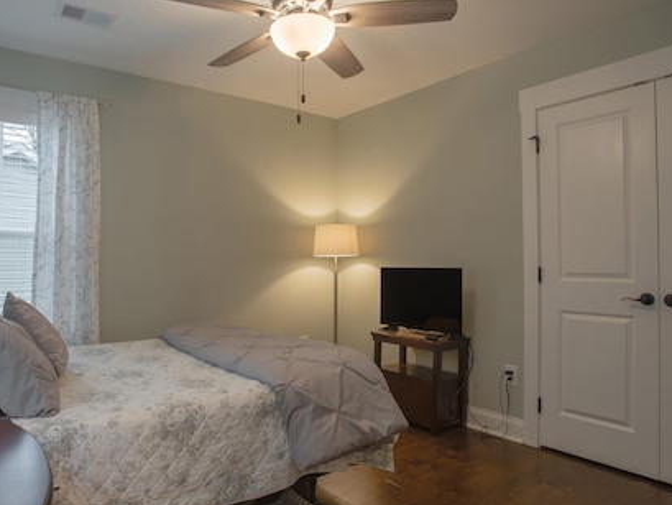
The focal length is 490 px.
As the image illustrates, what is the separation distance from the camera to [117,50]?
3.18m

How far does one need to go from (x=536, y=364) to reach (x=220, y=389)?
2.26m

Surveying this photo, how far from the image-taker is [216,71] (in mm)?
3609

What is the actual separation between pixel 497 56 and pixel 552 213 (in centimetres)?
115

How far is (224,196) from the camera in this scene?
407 centimetres

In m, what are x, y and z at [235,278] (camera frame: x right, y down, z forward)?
(-0.88, 0.23, 4.13)

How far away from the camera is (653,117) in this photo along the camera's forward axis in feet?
9.60

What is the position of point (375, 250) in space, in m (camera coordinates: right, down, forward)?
(0.33, -0.01, 4.45)

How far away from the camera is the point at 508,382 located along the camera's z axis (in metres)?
3.51

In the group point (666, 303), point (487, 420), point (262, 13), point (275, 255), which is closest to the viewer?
point (262, 13)

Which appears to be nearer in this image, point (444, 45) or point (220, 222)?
point (444, 45)

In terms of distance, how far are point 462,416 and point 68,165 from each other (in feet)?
11.0

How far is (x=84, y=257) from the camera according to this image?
10.6ft

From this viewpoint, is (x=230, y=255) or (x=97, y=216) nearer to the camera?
(x=97, y=216)

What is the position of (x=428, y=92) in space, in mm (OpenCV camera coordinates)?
(720, -1284, 4039)

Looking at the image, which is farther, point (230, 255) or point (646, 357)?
point (230, 255)

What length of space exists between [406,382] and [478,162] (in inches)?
67.0

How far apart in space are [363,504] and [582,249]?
2.02 m

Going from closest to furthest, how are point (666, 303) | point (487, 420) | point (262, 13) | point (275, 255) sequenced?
1. point (262, 13)
2. point (666, 303)
3. point (487, 420)
4. point (275, 255)

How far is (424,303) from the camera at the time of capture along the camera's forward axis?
3.78 metres

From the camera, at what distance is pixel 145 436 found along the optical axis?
1.67 meters

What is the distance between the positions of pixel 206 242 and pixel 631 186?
9.66 ft

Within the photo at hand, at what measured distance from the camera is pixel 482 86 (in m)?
3.69
